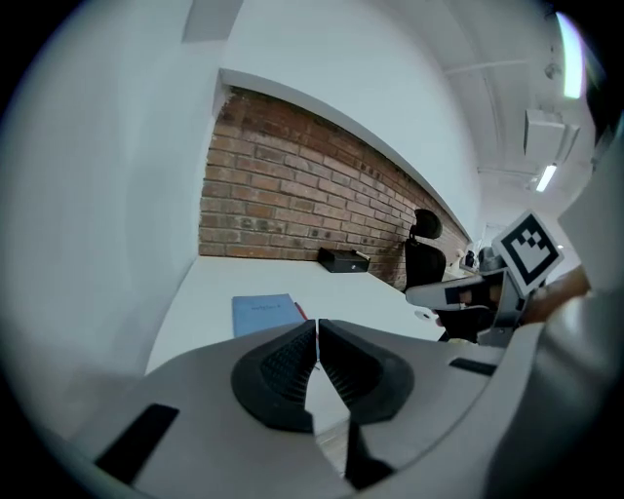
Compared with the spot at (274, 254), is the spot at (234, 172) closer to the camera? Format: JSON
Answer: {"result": true}
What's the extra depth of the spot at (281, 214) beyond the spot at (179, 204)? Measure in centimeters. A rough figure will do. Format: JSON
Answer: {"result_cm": 31}
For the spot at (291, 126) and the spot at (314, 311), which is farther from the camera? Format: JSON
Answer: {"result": "spot at (291, 126)"}
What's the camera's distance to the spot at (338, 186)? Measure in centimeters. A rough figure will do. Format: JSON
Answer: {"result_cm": 72}
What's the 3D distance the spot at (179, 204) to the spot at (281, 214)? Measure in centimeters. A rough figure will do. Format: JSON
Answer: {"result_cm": 38}
